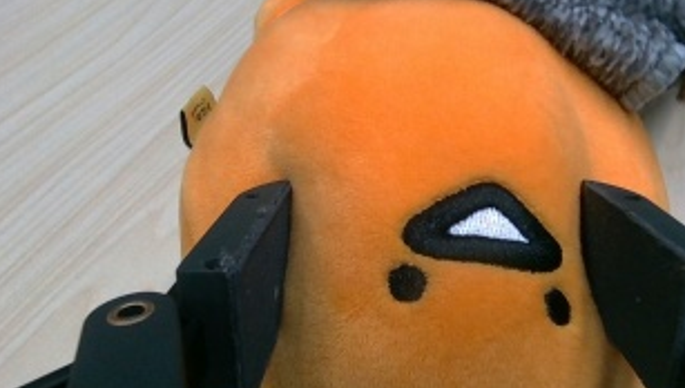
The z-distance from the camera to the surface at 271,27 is 10.8cm.
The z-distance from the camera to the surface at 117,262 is 19.7cm.
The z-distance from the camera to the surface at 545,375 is 7.8cm.
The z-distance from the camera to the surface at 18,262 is 20.3cm.
